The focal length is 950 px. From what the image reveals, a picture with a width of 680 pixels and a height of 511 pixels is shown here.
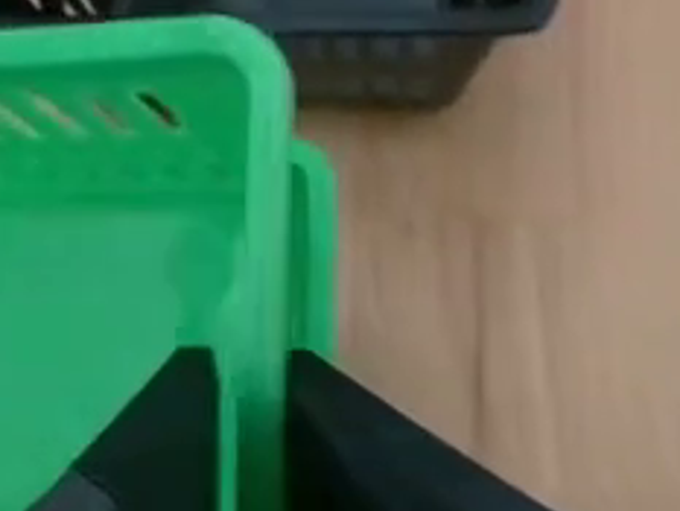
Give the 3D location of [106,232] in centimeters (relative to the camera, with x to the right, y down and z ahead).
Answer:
(-3.8, -0.4, 15.1)

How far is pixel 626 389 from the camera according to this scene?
0.20 m

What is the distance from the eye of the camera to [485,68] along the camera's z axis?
23.0cm

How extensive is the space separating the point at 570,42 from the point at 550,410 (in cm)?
8.6

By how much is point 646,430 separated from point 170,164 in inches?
4.57

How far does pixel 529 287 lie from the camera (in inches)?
8.33

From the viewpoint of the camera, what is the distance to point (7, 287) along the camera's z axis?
153 mm

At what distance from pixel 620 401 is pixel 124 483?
0.499 feet

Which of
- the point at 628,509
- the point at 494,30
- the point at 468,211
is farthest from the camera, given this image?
the point at 468,211

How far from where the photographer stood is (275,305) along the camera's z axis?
0.318ft

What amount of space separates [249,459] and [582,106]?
155 millimetres

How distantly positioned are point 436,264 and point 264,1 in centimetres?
8.0

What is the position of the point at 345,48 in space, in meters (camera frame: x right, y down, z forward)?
(0.000, -0.039, 0.180)

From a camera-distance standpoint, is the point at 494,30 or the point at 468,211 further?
the point at 468,211

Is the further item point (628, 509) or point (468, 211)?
point (468, 211)

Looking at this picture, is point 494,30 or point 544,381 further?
point 544,381

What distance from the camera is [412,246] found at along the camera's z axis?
0.706 feet

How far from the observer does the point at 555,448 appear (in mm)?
200

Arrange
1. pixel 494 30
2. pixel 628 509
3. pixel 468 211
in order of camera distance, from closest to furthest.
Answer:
pixel 494 30, pixel 628 509, pixel 468 211

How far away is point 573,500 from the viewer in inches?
7.75

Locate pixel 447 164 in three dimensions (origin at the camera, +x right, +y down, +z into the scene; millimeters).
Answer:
(23, -21, 222)

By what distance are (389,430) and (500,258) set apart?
13.5 cm

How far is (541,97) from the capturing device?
0.744 feet
